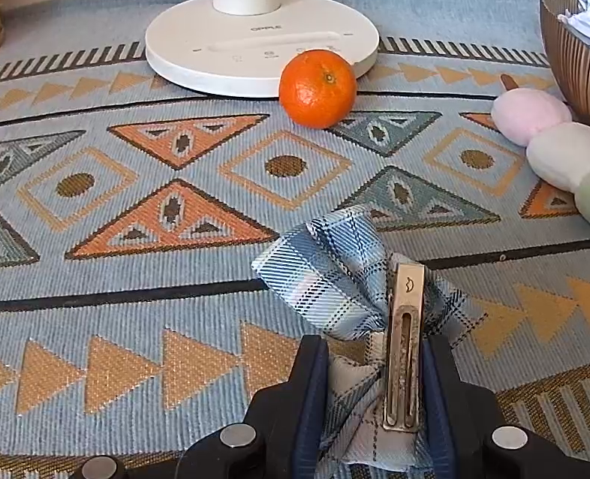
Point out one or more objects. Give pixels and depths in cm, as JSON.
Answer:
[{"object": "orange", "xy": [318, 88], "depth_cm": 21.1}, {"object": "white desk lamp", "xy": [260, 45], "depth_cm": 26.4}, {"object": "metal hair clip", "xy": [358, 285], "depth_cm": 13.0}]

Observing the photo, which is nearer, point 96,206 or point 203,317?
point 203,317

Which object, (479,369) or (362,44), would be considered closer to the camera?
(479,369)

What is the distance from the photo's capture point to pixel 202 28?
27.9 cm

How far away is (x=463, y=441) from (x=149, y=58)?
0.879 feet

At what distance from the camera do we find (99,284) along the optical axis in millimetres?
162

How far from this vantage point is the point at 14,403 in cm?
12.7

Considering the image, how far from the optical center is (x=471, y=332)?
156mm

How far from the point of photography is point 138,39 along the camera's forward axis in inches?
11.88

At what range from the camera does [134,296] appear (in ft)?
0.526

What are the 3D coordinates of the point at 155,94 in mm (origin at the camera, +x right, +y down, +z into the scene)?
(-83, -83, 252)

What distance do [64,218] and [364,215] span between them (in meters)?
0.130

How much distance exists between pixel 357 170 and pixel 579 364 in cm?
13.0

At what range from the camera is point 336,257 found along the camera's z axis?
13.6cm

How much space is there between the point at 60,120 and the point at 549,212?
26.6cm

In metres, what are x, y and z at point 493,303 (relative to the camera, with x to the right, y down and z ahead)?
(0.075, 0.025, 0.164)

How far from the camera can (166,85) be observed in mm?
258
